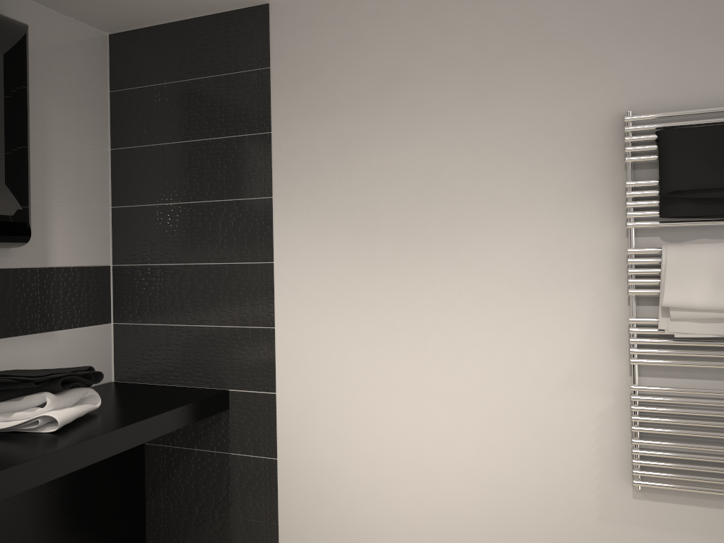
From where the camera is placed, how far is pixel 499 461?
233 cm

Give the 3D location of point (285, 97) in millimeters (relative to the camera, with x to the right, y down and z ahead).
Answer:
(-324, -655, 2672)

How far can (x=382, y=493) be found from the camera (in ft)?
8.21

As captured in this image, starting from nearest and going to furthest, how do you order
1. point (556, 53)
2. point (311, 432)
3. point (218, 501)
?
point (556, 53)
point (311, 432)
point (218, 501)

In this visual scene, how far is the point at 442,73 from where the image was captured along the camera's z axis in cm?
241

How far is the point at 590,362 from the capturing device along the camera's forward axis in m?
2.21

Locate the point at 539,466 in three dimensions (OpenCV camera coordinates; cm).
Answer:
(65, 78, 227)

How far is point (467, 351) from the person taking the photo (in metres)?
2.37

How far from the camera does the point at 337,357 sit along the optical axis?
2.58 meters

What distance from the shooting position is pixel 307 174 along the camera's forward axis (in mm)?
2631

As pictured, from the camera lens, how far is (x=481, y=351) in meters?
2.35

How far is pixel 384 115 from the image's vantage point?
8.21 feet

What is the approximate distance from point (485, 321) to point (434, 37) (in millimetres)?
1110

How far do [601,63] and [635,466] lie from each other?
4.58ft

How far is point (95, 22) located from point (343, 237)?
1.57 m

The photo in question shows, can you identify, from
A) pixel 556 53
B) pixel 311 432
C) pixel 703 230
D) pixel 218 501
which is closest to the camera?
pixel 703 230

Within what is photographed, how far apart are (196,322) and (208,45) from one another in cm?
125

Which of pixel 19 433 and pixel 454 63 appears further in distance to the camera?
pixel 454 63

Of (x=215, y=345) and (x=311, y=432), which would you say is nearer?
(x=311, y=432)

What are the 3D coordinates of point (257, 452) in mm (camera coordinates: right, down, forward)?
(-455, 872, 2716)

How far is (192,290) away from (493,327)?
1.36m

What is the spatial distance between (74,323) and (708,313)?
253cm

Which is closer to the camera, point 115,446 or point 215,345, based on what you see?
point 115,446
